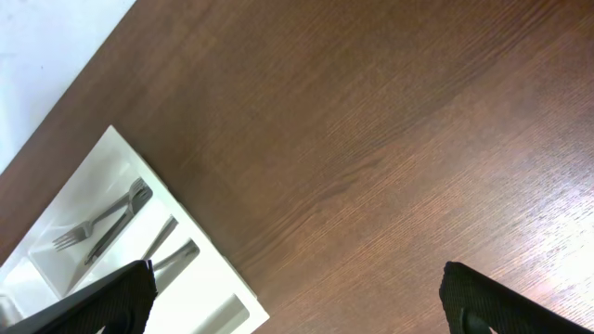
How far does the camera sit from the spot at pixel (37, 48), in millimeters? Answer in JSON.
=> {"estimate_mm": 413}
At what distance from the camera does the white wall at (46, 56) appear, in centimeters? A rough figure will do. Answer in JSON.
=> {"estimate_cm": 43}
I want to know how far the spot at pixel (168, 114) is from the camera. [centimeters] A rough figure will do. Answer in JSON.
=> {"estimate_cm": 45}
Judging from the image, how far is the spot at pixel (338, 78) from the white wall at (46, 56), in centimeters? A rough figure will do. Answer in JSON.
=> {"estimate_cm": 42}
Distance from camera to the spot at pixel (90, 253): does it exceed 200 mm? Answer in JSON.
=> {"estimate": true}
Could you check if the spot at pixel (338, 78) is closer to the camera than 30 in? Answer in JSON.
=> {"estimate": true}
